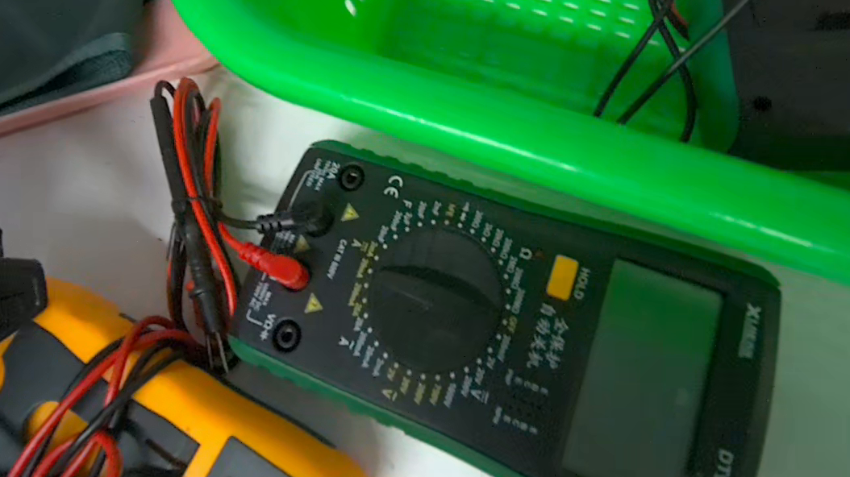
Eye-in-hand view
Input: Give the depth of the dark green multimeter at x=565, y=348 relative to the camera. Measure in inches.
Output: 6.6 in
